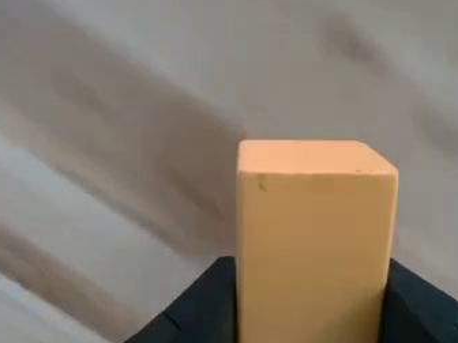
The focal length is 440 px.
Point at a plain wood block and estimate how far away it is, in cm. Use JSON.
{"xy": [318, 185], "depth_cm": 8.1}
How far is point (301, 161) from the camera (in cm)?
8.9
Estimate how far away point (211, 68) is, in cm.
13.2
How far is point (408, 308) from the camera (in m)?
0.075
